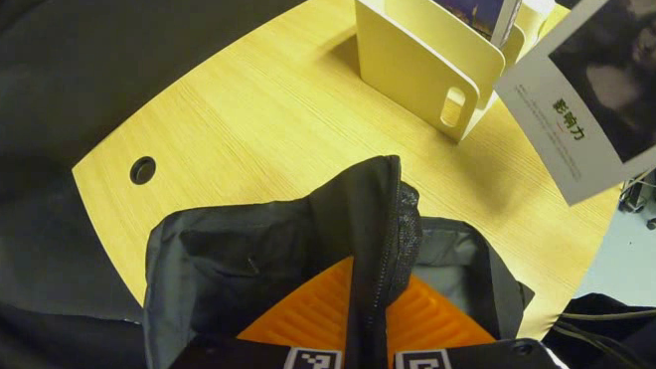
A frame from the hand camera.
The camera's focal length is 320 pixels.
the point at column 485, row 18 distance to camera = 39.2 centimeters
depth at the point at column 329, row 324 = 9.7 centimeters
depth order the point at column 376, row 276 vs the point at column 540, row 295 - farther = the point at column 540, row 295
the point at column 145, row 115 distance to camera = 61.2 centimeters
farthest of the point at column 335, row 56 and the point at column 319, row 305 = the point at column 335, row 56
